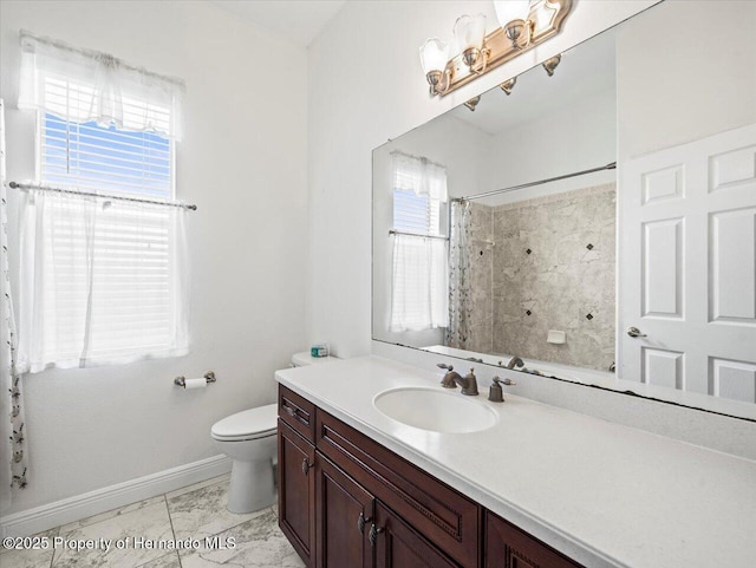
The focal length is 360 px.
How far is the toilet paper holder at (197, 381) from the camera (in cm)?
212.3
